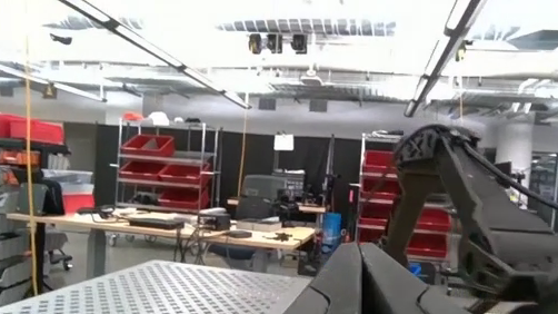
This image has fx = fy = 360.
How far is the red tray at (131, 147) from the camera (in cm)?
472.3
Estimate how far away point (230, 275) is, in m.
0.454
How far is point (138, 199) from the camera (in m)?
4.548
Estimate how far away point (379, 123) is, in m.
4.928
